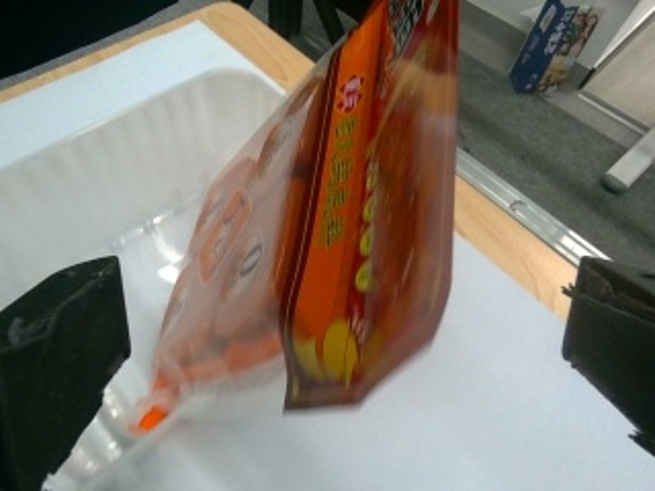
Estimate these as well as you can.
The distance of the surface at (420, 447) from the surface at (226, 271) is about 6.1 in.
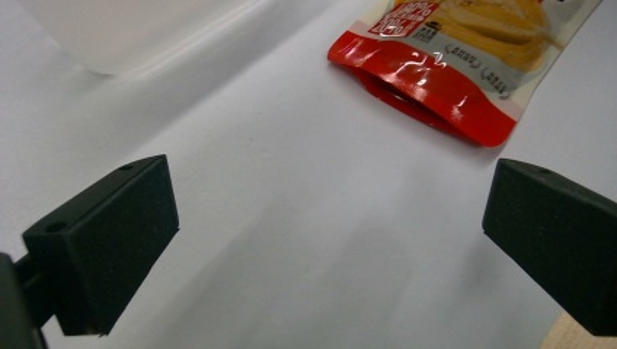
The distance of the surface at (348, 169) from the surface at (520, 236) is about 2.9 in.
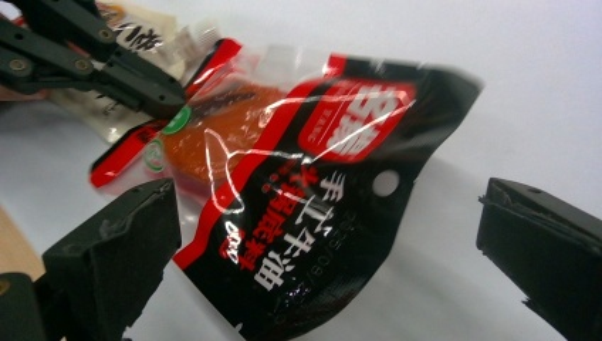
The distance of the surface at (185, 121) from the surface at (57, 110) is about 5.0 in.
